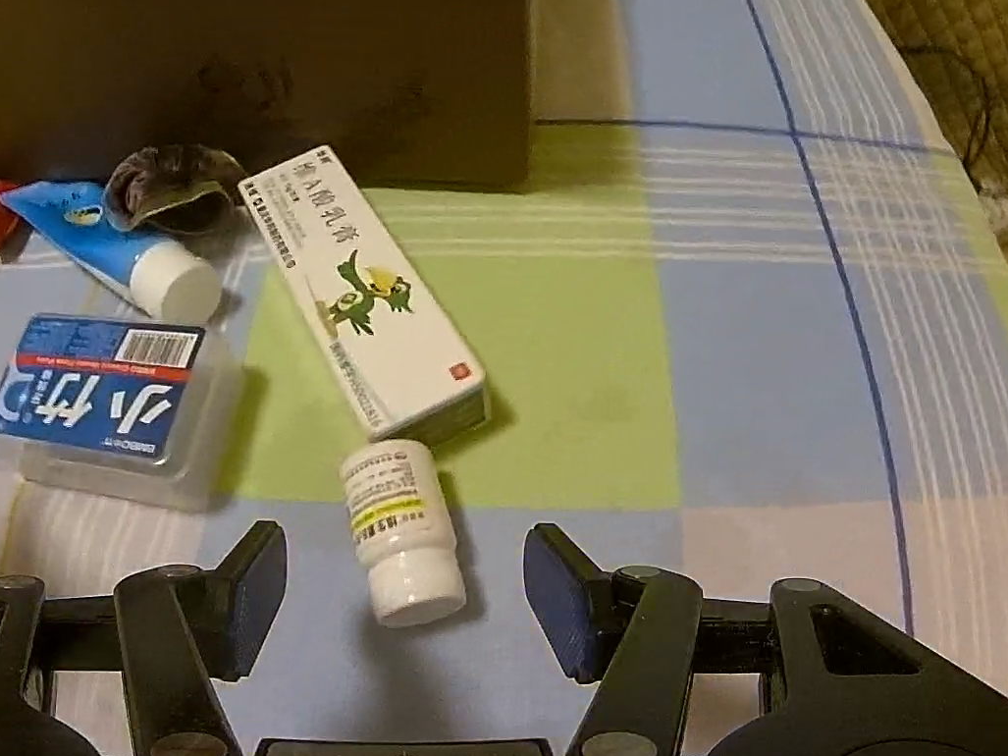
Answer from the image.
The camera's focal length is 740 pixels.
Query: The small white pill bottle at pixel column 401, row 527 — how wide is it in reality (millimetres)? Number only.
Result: 27
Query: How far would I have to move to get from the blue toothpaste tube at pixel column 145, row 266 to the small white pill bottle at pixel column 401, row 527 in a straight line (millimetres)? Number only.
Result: 136
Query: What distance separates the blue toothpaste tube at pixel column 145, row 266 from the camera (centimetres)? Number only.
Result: 25.3
